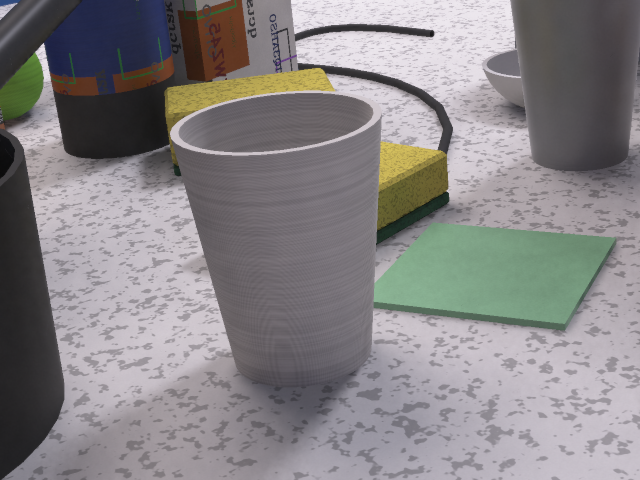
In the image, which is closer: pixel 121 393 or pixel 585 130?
pixel 121 393

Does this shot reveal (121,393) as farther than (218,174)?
Yes

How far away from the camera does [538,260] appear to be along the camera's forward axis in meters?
0.512

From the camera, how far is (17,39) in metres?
0.550

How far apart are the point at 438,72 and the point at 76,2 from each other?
0.304m

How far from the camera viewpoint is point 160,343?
481mm

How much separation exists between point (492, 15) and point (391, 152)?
1.408 feet

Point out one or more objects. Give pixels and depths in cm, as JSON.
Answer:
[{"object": "cup", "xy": [288, 227], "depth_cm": 40.4}]

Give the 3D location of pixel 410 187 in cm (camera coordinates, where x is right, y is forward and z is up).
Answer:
(4.3, 56.5, 2.5)

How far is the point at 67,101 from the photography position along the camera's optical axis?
71.5 centimetres

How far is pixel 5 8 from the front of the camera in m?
1.241

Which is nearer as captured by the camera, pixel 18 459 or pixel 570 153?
pixel 18 459

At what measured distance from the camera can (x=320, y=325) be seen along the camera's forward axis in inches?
16.73

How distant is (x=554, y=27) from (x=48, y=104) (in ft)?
1.353

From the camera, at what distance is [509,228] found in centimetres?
55.6

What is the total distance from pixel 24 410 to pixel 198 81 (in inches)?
15.24

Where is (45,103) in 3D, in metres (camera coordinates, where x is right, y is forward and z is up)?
(-0.199, 0.858, 0.099)

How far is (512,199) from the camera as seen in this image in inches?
23.24
